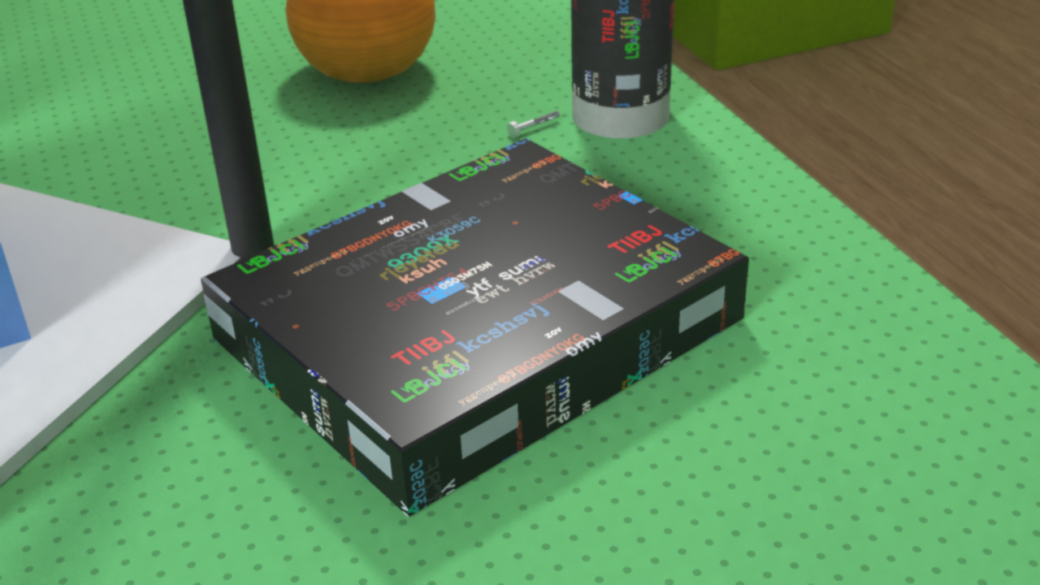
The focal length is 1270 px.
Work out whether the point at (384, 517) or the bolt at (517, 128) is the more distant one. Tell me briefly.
The more distant is the bolt at (517, 128).

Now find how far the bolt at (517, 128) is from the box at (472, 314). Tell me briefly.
Roughly 173 mm in a straight line.

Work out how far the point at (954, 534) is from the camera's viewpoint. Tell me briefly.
I'd say 365 mm.

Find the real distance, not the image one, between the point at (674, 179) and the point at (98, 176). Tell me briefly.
Around 250 mm.

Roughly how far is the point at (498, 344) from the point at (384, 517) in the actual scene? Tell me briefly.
About 65 mm, straight-line.

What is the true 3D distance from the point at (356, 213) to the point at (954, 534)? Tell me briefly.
It comes to 234 mm.

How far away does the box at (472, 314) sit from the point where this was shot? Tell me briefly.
I'd say 413 mm.

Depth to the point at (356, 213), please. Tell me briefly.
467 mm, roughly.

